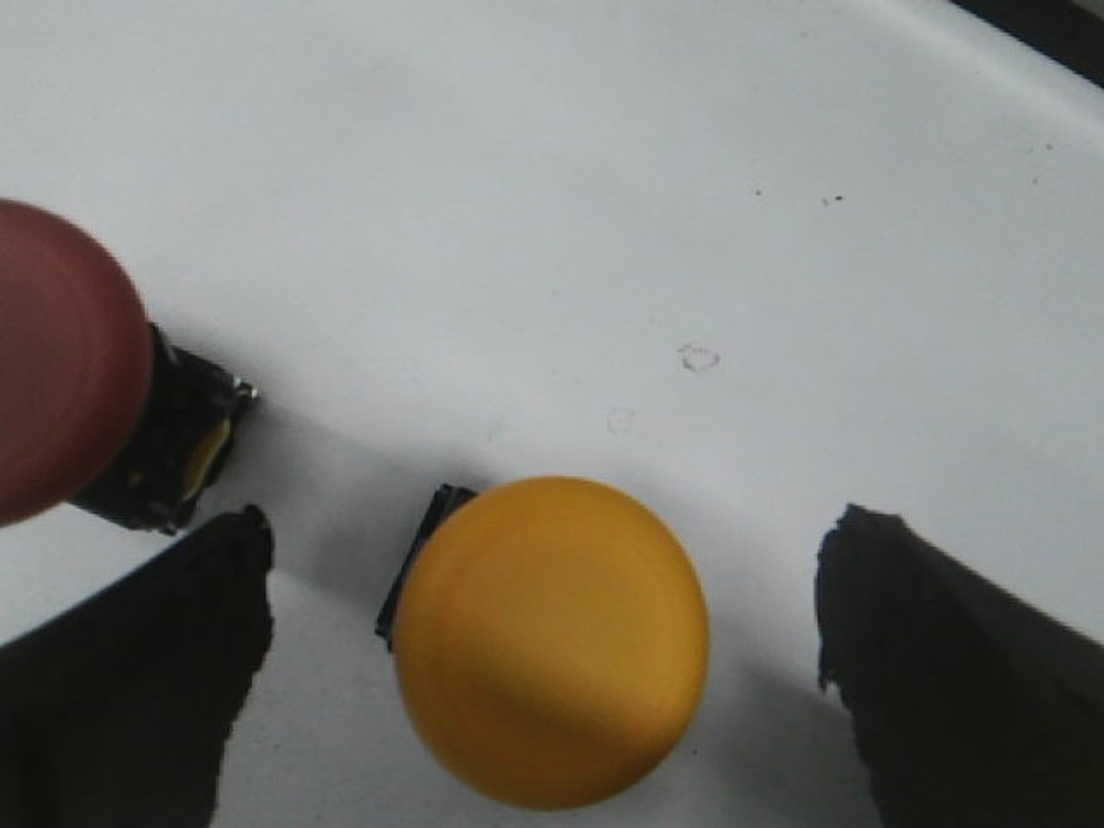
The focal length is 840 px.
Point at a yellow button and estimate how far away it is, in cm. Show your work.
Pixel: (552, 642)
Edge pixels: (395, 665), (708, 621)
Size in pixels = √((708 - 395)² + (665 - 621)²) = 316 px
Actual size ≈ 3.9 cm
Distance from the camera = focal length × actual size / size in pixels = 840 × 3.9 / 316 = 10.4 cm
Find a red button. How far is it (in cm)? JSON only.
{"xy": [54, 388], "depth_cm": 9.6}
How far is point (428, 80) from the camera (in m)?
0.19
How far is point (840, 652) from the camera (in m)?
0.11
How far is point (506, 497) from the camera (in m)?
0.11
